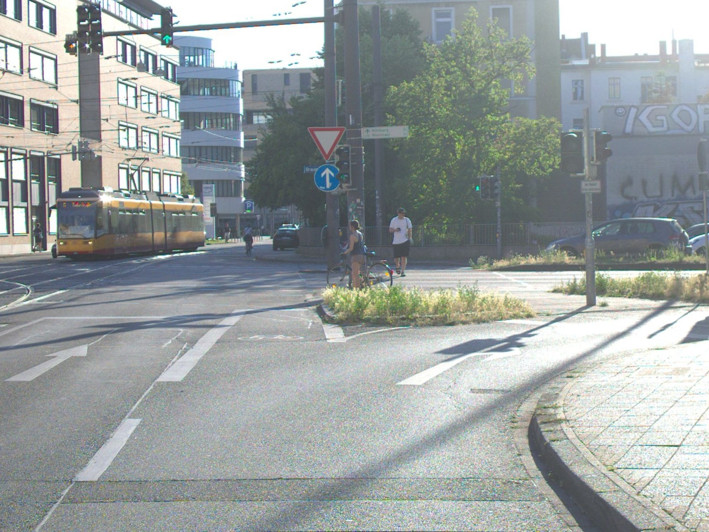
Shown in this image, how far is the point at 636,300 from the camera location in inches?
1113

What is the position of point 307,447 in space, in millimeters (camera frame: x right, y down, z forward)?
(-327, 1265, 10674)

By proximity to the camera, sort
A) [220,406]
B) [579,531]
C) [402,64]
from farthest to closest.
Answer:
[402,64]
[220,406]
[579,531]

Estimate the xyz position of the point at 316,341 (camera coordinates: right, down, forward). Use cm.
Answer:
(-50, 100, 2022)

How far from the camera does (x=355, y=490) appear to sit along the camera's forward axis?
8.92 metres

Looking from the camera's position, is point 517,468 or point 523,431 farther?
point 523,431

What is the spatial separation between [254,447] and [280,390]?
3648 millimetres

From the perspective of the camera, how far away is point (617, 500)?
803cm

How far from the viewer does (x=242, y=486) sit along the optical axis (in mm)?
9169

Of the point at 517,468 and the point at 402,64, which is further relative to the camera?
the point at 402,64

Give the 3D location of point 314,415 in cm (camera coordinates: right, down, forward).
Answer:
(-33, 121, 1242)

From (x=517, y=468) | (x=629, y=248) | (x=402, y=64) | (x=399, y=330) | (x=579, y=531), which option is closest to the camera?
(x=579, y=531)

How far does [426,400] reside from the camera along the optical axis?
13505mm

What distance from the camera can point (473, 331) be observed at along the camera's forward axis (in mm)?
21607

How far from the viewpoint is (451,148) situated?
201ft

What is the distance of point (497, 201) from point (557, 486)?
163 ft

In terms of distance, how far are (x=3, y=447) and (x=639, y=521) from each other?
16.2 ft

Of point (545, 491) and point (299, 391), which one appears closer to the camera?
point (545, 491)

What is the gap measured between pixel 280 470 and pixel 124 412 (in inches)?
130

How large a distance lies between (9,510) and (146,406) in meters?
4.76

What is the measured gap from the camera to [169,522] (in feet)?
26.5

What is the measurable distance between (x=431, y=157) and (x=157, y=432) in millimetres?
49841

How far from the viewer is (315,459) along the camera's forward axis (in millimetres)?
10215
